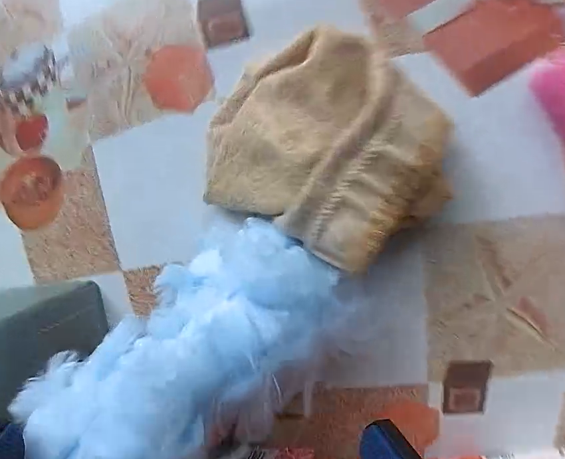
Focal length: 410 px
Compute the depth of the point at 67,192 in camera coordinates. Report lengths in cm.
Roughly 18.0 centimetres.
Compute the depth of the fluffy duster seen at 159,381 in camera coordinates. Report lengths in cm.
Roughly 9.4 centimetres.
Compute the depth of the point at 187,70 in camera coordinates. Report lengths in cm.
Roughly 15.7 centimetres.
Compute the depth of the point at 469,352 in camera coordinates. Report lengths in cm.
Roughly 14.6 centimetres.
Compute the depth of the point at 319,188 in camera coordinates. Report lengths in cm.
Roughly 11.3 centimetres.
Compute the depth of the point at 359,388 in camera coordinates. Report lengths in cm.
Roughly 15.9 centimetres.
